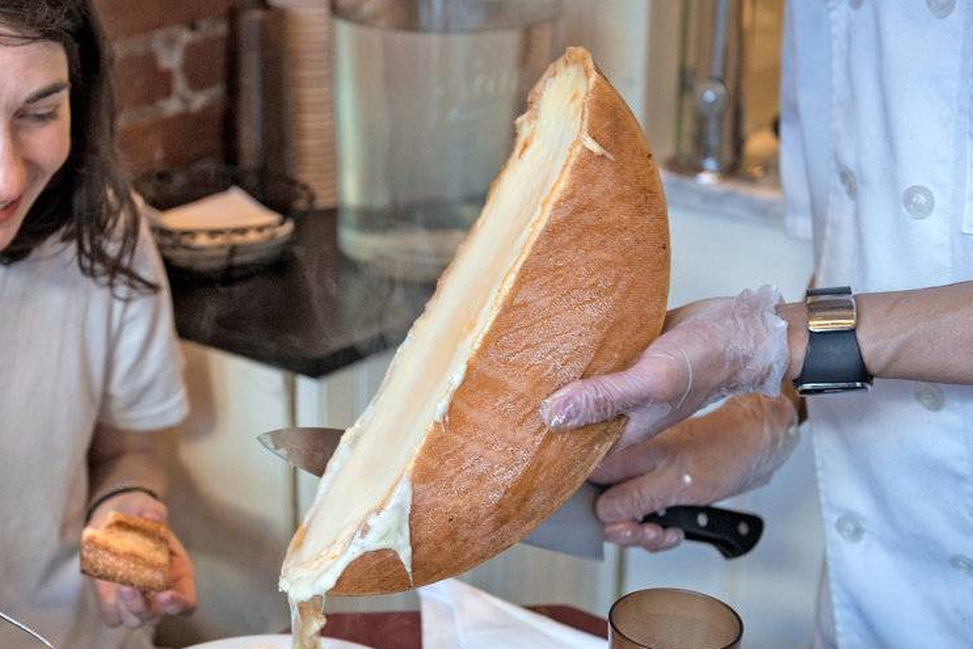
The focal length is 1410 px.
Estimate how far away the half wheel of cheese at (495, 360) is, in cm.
99.4
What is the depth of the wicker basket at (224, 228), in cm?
206.6
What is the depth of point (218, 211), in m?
2.11
